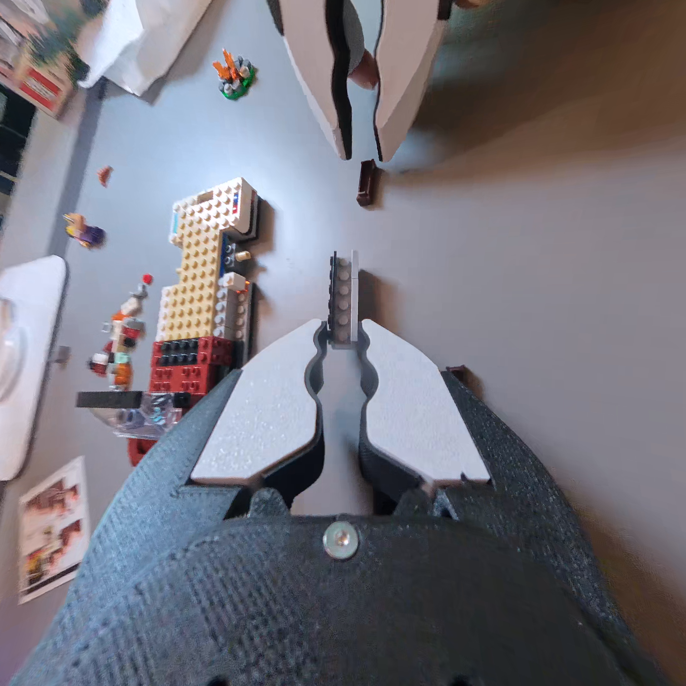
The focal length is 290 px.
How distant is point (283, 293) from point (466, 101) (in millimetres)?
146

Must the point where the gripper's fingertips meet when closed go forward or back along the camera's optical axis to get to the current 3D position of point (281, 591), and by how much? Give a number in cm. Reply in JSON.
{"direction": "back", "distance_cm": 10.0}

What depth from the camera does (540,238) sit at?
0.128 m

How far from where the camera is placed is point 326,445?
152mm

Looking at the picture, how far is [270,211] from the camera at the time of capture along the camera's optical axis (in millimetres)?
199

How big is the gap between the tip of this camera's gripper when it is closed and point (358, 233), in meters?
0.060

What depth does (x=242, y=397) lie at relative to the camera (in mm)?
84

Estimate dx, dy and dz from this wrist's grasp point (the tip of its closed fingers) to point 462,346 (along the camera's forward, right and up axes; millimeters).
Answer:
(-11, 56, -10)

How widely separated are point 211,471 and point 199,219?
7.30 inches

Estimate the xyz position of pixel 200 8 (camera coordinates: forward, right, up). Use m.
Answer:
(0.276, -0.136, 0.320)

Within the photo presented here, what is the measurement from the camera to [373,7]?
0.193 m

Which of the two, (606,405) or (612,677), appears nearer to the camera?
(612,677)

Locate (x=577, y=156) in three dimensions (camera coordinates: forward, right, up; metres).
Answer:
(0.128, 0.104, 0.083)

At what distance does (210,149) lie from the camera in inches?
9.36

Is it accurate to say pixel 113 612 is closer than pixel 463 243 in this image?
Yes

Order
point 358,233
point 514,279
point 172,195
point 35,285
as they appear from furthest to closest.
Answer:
1. point 35,285
2. point 172,195
3. point 358,233
4. point 514,279

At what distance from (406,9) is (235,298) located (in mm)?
155

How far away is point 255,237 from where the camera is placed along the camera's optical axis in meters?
0.200

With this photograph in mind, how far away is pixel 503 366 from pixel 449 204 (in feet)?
0.282

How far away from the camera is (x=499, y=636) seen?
0.040m

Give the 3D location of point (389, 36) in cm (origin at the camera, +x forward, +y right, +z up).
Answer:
(11.7, 1.9, 12.4)

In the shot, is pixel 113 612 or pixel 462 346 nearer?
pixel 113 612

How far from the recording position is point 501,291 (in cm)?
13.1

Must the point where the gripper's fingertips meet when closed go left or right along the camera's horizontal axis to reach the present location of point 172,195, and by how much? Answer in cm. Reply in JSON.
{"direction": "left", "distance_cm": 14.7}

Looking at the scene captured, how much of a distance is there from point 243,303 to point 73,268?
0.250 metres

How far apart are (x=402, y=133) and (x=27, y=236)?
476 mm

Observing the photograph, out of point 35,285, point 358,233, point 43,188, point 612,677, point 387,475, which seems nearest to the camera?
point 612,677
